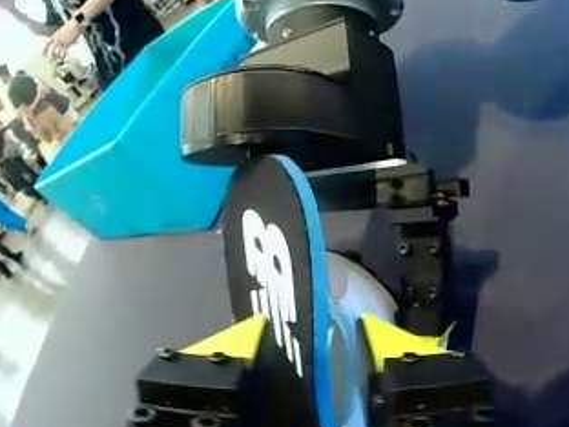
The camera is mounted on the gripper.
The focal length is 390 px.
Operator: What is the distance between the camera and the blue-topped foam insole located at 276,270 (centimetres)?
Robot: 11.7 centimetres
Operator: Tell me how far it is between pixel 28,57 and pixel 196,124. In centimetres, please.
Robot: 548.2 centimetres
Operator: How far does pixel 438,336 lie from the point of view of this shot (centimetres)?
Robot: 15.4 centimetres
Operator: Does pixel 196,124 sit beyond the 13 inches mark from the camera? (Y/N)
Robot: N
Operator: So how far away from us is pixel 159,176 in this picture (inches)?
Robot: 14.3 inches
